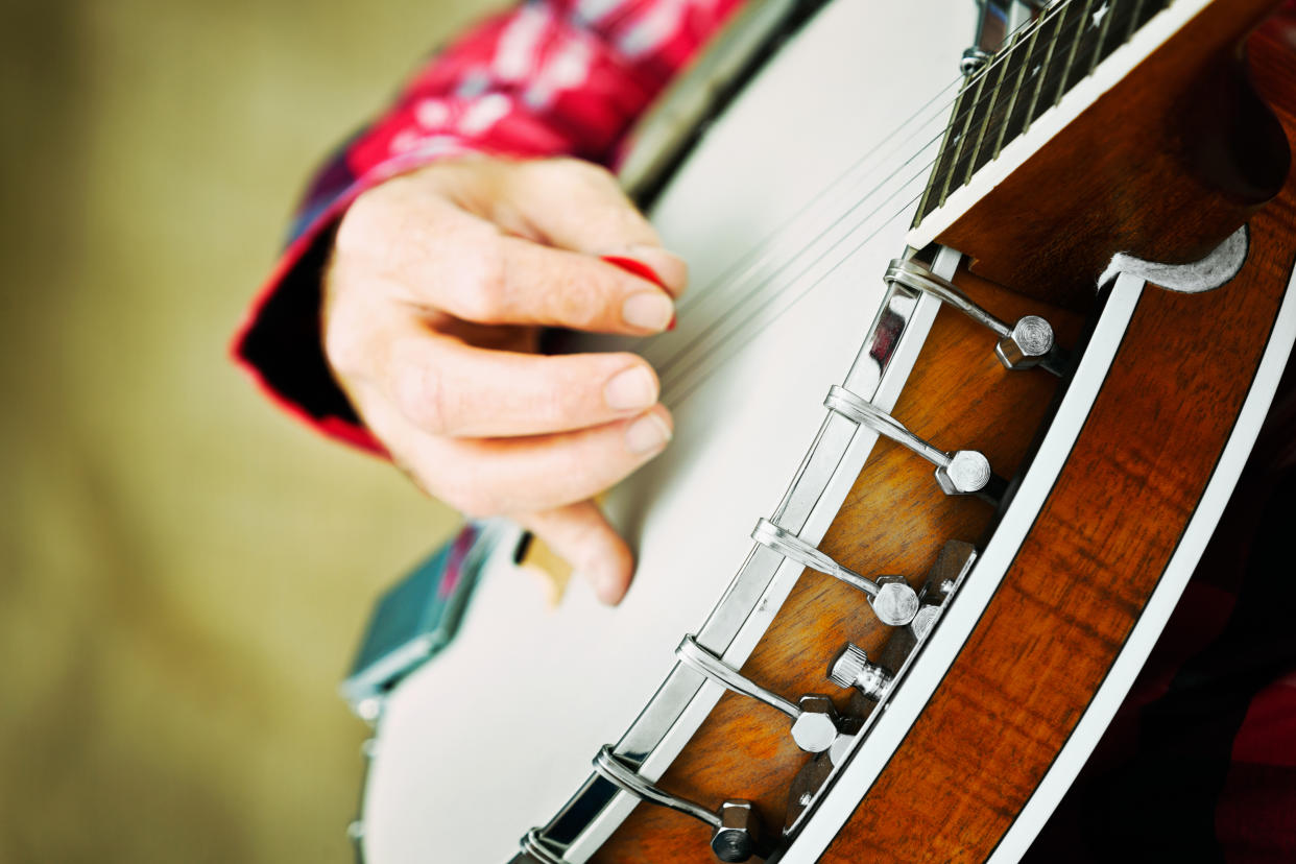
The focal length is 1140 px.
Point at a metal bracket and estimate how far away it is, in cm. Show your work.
Pixel: (808, 556)
Edges: (754, 527), (916, 613)
Apparent size = √((916 - 754)² + (613 - 527)²) = 183 px
Real size ≈ 4.5 cm
Distance = focal length × real size / apparent size = 1140 × 4.5 / 183 = 28.0 cm
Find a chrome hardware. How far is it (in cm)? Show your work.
Pixel: (948, 465)
Edges: (829, 392), (1000, 494)
Apparent size = √((1000 - 829)² + (494 - 392)²) = 199 px
Real size ≈ 4.9 cm
Distance = focal length × real size / apparent size = 1140 × 4.9 / 199 = 28.1 cm
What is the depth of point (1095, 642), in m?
0.283
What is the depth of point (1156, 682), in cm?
33.6
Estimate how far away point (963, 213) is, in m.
0.273
